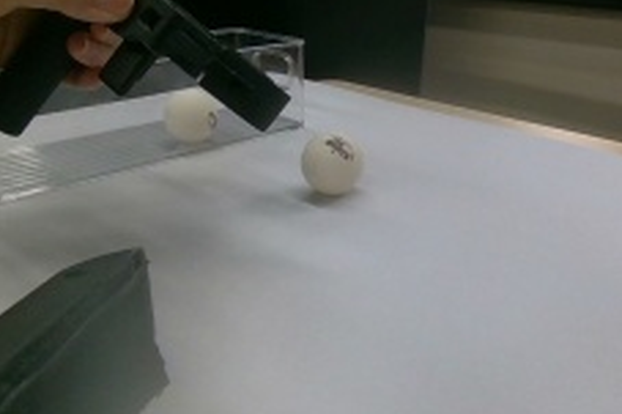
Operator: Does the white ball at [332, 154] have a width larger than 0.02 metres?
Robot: yes
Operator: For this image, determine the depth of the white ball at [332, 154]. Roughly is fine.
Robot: 0.36 metres
